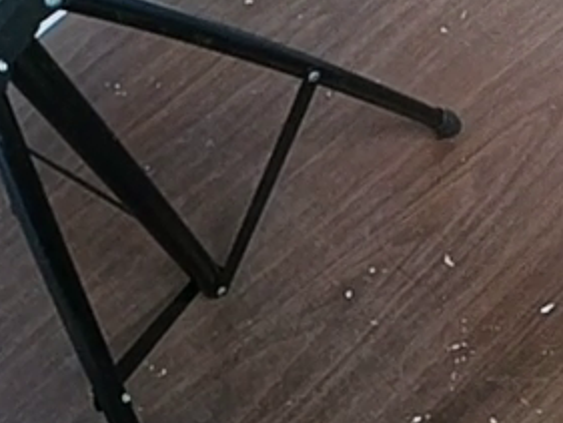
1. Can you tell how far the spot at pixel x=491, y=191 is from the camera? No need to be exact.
44 centimetres
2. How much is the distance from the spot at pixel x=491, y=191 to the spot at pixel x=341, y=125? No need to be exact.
12 centimetres
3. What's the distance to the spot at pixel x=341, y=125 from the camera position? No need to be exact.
49 centimetres
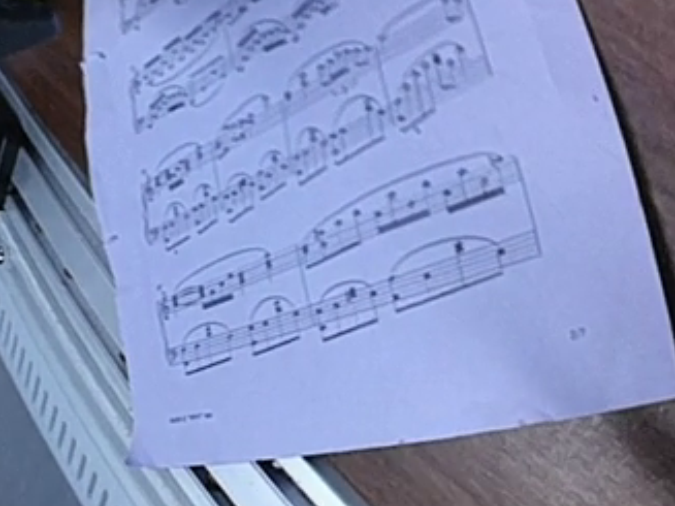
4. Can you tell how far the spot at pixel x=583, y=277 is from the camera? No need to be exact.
15 centimetres
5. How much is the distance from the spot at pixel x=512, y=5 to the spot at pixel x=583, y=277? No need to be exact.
7 centimetres
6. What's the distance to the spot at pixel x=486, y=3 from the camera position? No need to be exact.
17 centimetres
